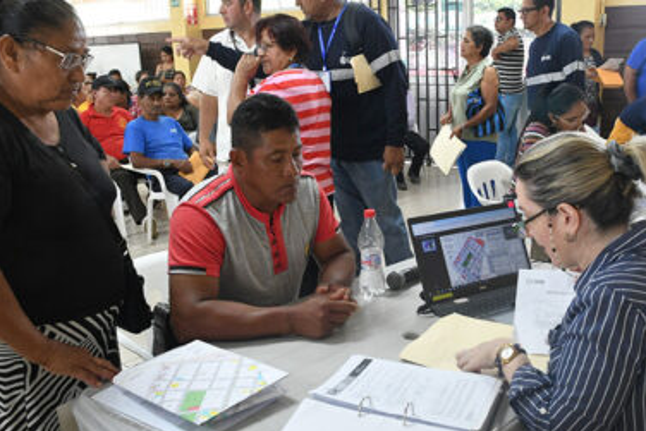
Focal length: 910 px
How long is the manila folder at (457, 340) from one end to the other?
0.30 m
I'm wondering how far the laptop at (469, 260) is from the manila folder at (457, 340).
0.28 m
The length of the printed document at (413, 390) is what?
0.32 m
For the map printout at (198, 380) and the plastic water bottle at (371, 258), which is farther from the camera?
The plastic water bottle
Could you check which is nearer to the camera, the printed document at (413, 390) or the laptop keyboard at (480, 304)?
The printed document
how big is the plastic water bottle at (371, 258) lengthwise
0.21 m
